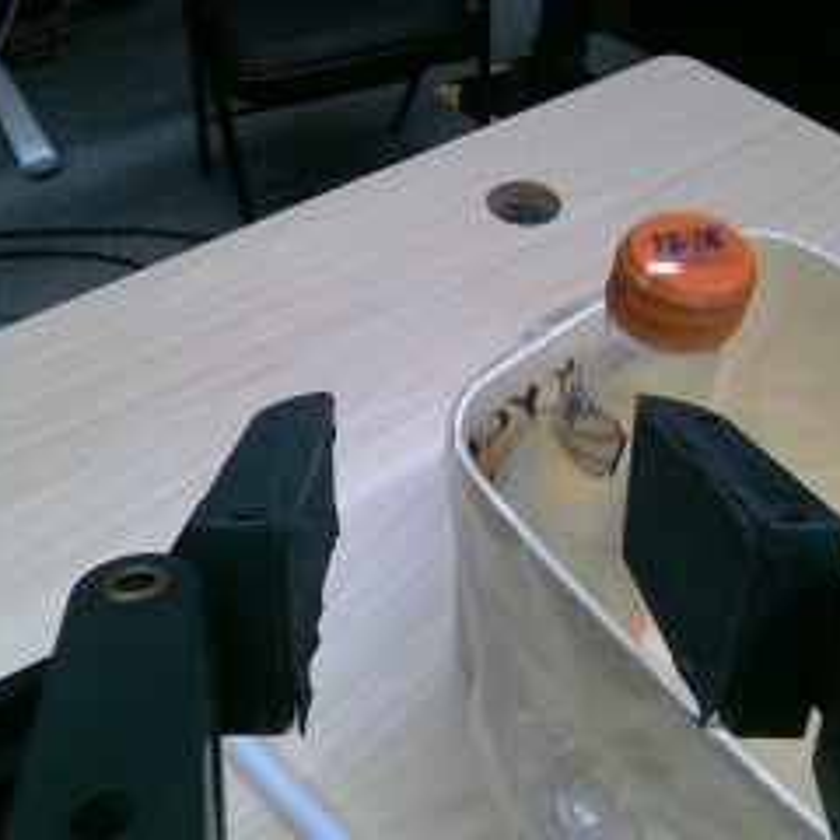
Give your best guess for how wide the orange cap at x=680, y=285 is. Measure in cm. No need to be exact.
About 3 cm across.
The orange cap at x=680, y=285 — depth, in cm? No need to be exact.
It's 16 cm away.
